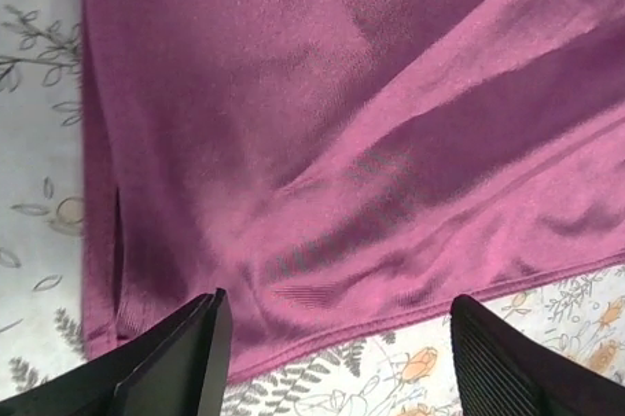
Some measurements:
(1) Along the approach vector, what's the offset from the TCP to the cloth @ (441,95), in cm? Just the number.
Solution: 7.4
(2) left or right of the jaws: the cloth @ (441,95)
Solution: right
